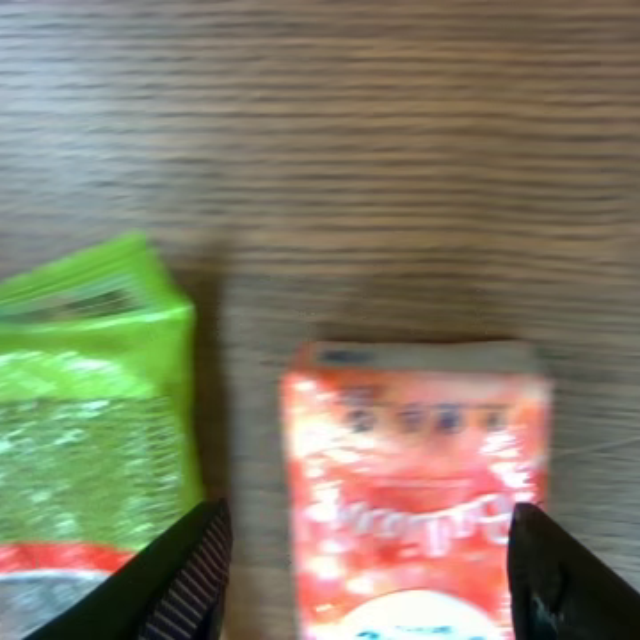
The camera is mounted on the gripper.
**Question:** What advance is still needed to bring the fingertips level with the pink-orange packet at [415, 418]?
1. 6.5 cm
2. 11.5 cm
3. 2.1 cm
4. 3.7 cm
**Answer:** 3

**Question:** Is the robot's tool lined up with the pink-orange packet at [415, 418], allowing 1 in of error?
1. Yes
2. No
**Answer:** 1

